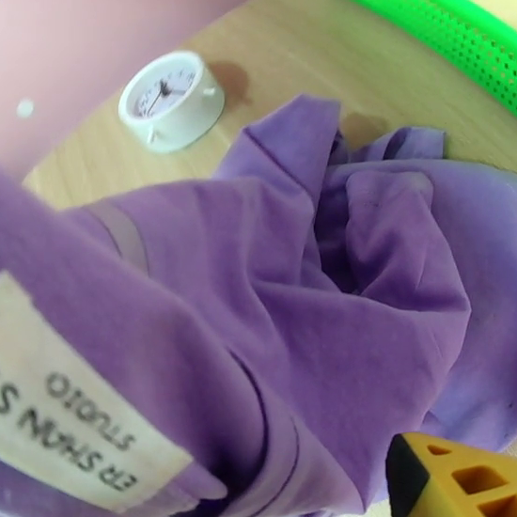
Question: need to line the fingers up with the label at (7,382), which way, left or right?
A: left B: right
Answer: A

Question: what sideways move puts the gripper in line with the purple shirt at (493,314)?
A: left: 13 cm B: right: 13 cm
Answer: B

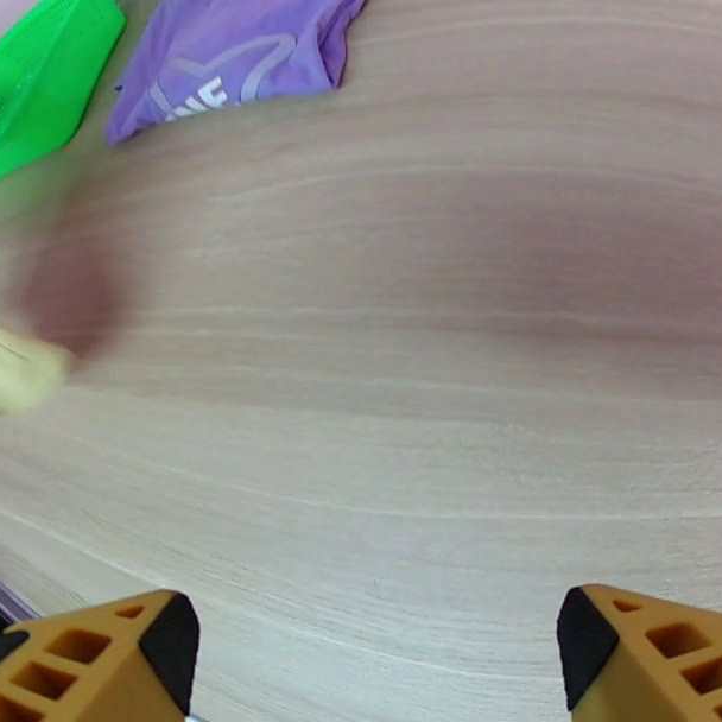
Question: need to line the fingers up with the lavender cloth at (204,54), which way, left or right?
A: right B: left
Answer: B

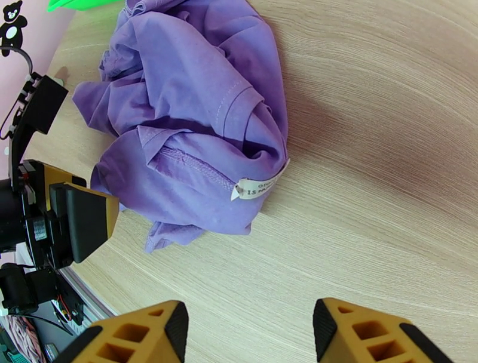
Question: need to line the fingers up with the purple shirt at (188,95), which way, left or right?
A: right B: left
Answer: B

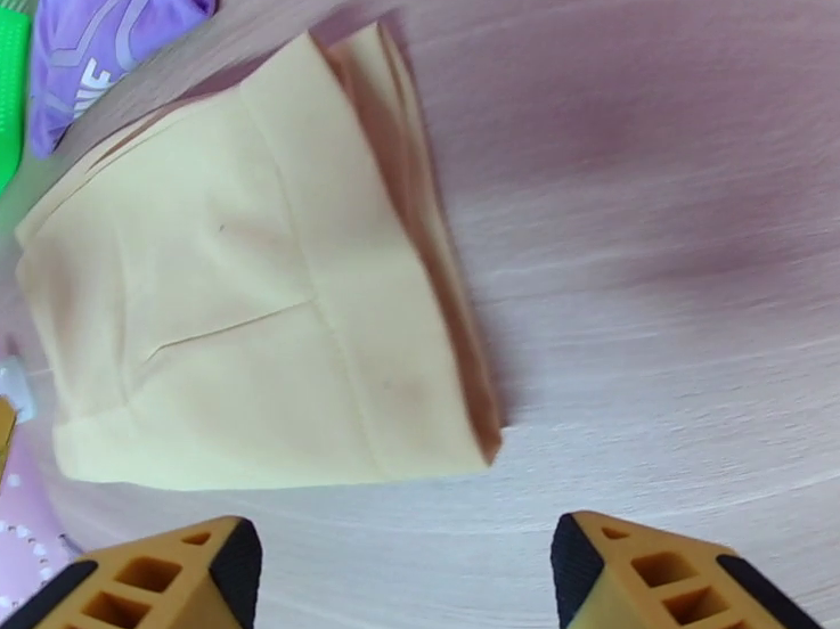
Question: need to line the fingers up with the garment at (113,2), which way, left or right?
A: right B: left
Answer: B

